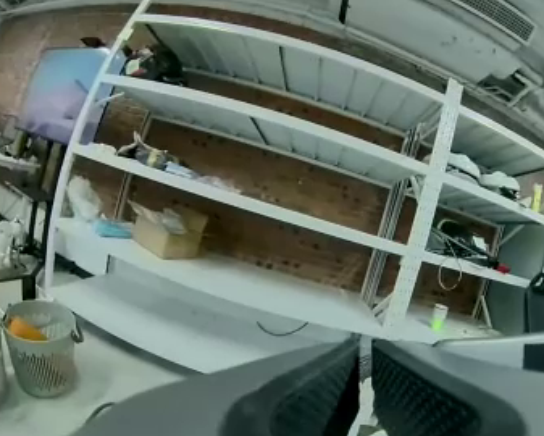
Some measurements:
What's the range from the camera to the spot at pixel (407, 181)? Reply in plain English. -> Relative to the camera, the spot at pixel (407, 181) sits at a depth of 153.6 cm.
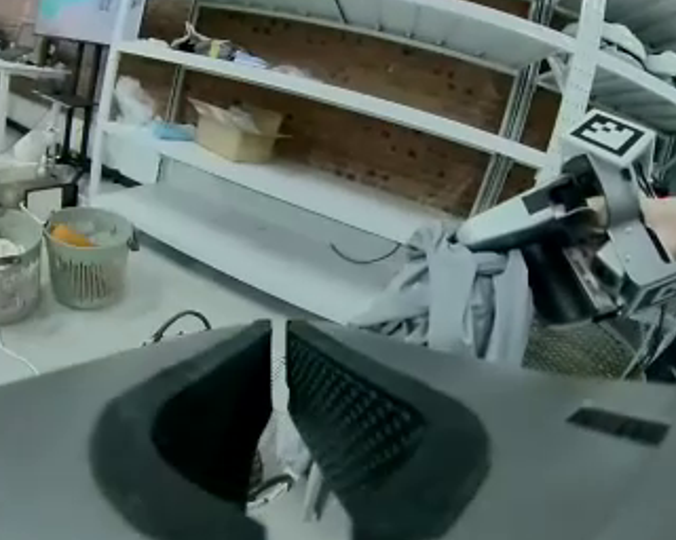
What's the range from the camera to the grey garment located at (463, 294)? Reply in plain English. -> Relative to the camera, the grey garment located at (463, 294) sits at a depth of 23.3 cm.
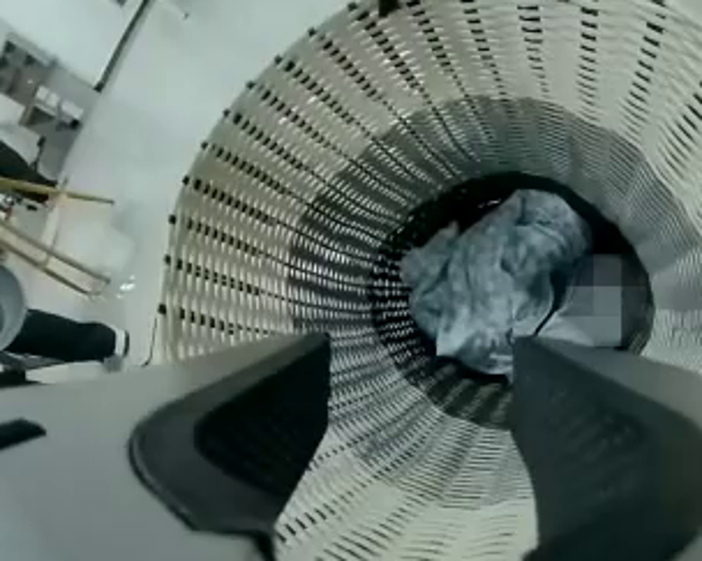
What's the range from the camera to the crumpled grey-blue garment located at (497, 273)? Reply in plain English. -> Relative to the camera, the crumpled grey-blue garment located at (497, 273) sits at a depth of 43.0 cm.
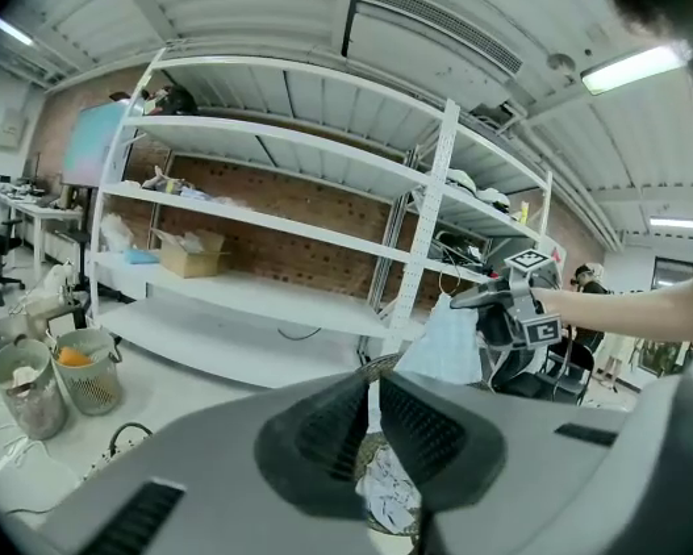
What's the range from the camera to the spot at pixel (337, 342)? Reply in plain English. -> Relative to the camera, the spot at pixel (337, 342) sits at a depth of 163.8 cm.
